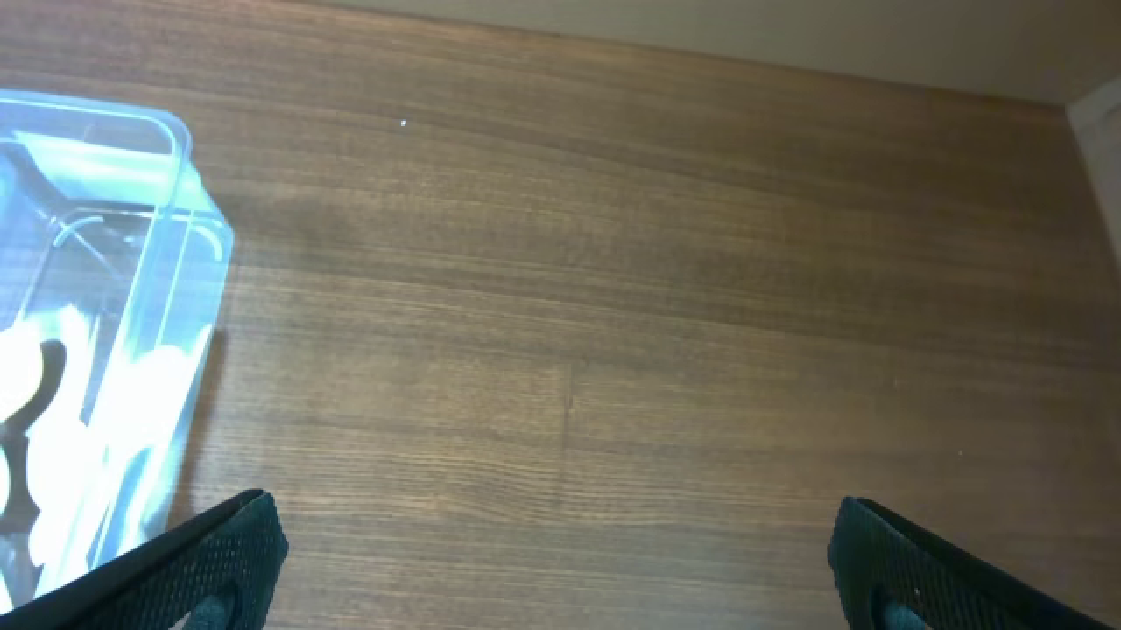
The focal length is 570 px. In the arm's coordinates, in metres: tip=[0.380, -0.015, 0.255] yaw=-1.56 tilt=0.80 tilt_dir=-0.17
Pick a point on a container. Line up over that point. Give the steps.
Container: pixel (114, 228)
Going straight down, the gripper lands at: (475, 524)
Error right in the picture ≈ -0.241 m
Error up in the picture ≈ 0.178 m
Picture right, in the arm's axes = (cos(yaw), sin(yaw)) = (cos(-1.56), sin(-1.56)) = (0.011, -1.000)
Picture up, in the arm's axes = (-sin(yaw), cos(yaw)) = (1.000, 0.011)
Move = error right × picture right + error up × picture up = -0.241 × (0.011, -1.000) + 0.178 × (1.000, 0.011) = (0.175, 0.243) m
Target = tip + move = (0.380, -0.015) + (0.175, 0.243) = (0.555, 0.228) m
Length of the move = √(0.175² + 0.243²) = 0.299 m
Already lined up (within 0.02 m)? 0.299 ≥ 0.02, so no
